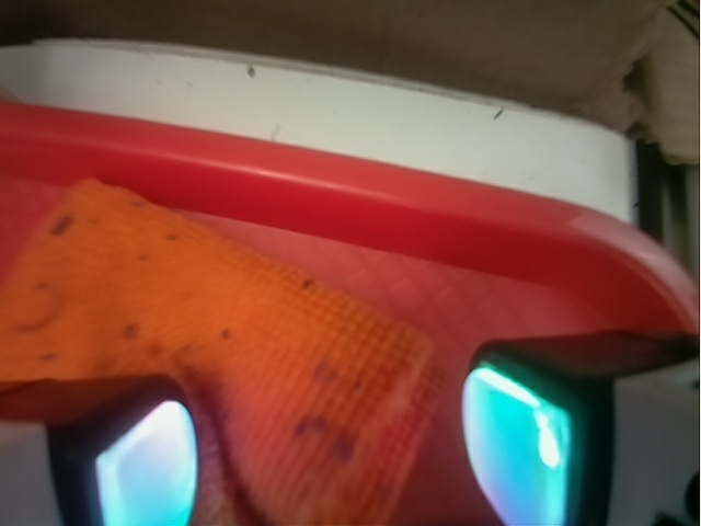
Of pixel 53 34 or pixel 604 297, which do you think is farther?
pixel 53 34

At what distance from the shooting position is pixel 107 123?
89mm

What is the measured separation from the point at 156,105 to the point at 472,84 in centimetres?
11.1

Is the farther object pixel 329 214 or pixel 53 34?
pixel 53 34

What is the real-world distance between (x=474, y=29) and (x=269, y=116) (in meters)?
0.071

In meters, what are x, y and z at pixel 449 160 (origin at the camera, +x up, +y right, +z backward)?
(0.035, 0.038, -0.117)

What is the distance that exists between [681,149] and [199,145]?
0.488ft

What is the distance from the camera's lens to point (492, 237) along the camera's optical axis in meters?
0.090

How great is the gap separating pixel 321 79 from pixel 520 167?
0.245 ft

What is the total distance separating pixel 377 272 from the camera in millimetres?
102

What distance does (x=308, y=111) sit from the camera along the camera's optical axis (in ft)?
0.403

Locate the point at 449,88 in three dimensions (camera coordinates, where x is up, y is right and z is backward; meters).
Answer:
(0.064, 0.041, -0.125)

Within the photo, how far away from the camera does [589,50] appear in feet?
0.335

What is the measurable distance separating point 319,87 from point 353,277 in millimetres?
71

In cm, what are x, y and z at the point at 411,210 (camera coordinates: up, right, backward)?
(1.4, 1.9, -8.8)

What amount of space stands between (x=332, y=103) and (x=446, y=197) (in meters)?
0.061

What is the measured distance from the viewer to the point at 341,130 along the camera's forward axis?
0.121 meters

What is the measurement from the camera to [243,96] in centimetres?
12.4

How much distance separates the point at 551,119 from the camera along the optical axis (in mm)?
121

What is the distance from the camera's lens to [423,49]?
116 mm
